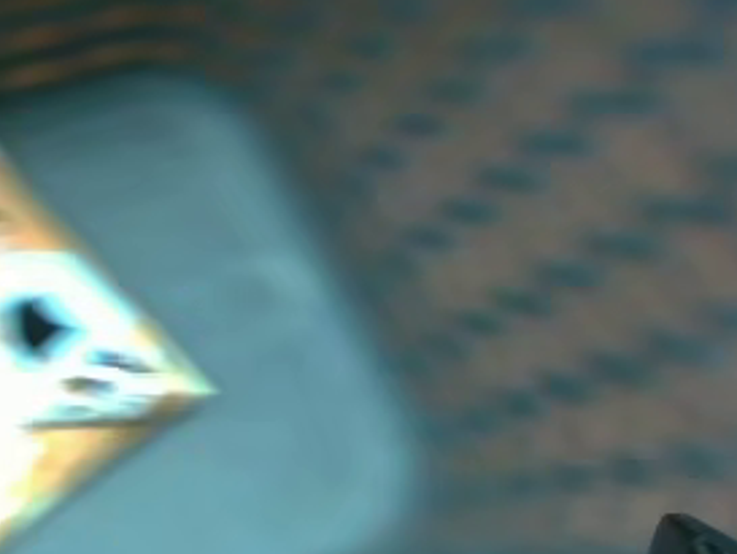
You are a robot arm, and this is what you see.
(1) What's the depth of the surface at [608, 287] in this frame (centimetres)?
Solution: 27.2
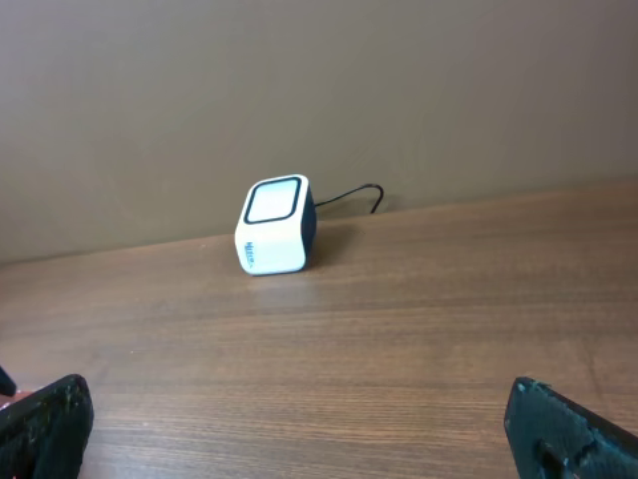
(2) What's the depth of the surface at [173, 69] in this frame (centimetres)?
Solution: 60.1
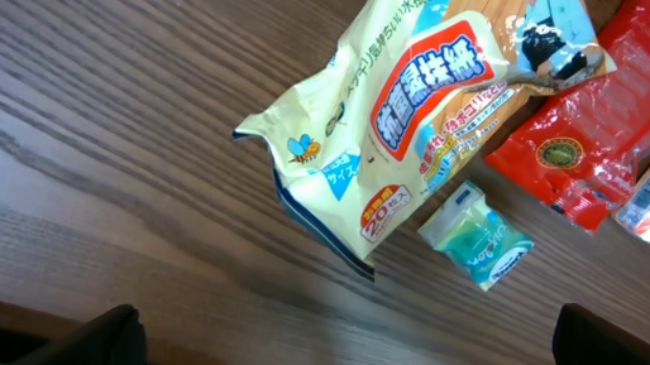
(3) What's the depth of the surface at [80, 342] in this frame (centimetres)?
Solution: 7.7
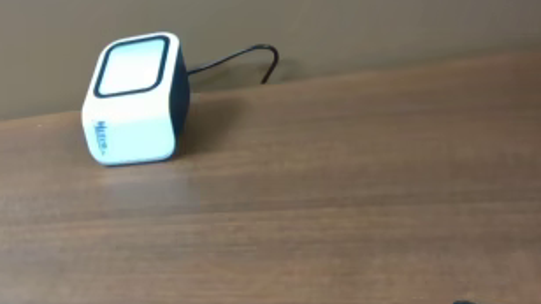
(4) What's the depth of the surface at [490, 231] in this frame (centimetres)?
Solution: 38.2
